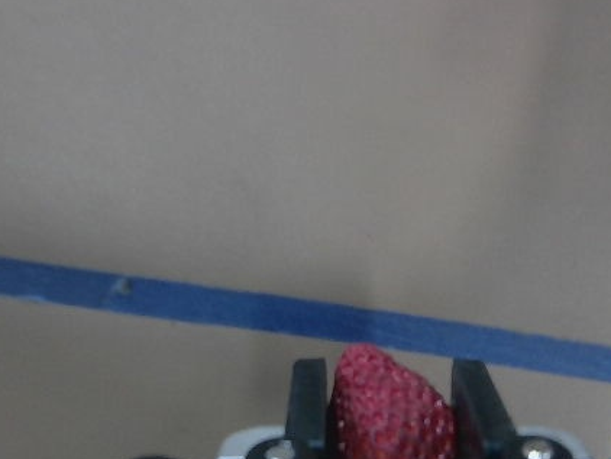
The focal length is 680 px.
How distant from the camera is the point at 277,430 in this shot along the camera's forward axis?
0.419 feet

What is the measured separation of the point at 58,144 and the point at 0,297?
3.9 centimetres

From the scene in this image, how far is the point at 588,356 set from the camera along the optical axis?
166mm

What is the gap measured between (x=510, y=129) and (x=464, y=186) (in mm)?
17

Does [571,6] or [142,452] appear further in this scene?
[142,452]

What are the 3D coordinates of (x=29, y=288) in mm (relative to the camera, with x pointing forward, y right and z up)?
(162, -65, -14)

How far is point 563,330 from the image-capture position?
0.164 metres

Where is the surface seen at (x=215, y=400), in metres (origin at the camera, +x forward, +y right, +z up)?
(0.168, -0.022, -0.042)

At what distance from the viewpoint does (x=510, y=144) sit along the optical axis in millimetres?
156

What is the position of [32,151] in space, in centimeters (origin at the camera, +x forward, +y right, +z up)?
(15.6, -6.1, 1.8)

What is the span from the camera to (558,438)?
0.430 feet

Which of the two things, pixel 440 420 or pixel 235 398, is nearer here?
pixel 440 420

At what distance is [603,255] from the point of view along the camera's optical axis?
6.32 inches

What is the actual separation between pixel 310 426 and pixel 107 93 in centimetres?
8.5

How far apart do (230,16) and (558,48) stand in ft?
0.242

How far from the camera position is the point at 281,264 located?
0.161 meters

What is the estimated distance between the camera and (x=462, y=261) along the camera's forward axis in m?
0.161

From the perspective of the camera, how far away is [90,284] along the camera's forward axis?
162mm

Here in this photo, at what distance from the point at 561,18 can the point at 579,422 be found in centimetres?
9.9
